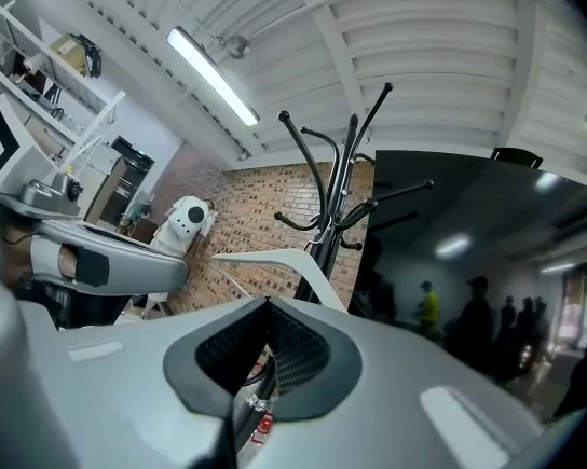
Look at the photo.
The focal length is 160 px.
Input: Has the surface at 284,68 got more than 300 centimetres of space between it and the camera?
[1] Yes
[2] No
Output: 2
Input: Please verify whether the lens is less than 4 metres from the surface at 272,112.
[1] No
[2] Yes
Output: 2
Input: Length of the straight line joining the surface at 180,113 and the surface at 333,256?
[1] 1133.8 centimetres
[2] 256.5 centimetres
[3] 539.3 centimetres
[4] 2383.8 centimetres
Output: 2
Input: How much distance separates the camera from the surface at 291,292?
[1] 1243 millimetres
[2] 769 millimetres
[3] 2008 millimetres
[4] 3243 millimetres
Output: 1
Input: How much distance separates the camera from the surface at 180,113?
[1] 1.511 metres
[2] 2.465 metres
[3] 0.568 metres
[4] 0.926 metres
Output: 1
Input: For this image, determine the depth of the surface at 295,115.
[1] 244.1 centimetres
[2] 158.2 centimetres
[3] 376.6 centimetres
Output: 2
